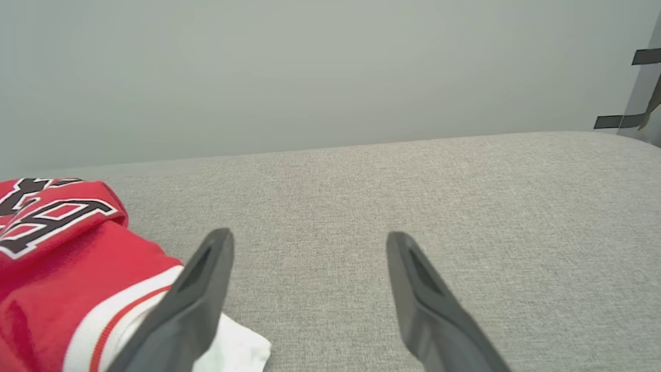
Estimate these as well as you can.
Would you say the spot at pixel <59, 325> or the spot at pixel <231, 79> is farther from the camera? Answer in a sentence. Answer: Of the spot at pixel <59, 325> and the spot at pixel <231, 79>, the camera is farther from the spot at pixel <231, 79>.
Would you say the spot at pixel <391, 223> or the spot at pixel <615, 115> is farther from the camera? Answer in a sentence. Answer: Of the spot at pixel <391, 223> and the spot at pixel <615, 115>, the camera is farther from the spot at pixel <615, 115>.
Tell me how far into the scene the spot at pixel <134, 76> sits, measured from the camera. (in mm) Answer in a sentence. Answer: The photo places the spot at pixel <134, 76> at a depth of 592 mm.
